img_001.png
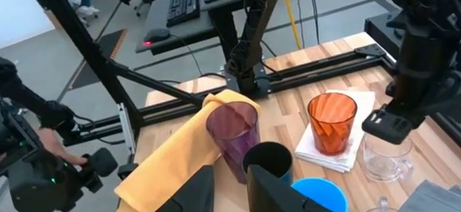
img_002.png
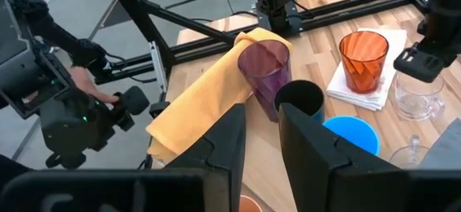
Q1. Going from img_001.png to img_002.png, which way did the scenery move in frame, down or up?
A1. Up.

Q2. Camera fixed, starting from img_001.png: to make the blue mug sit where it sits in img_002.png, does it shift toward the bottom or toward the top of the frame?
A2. Toward the top.

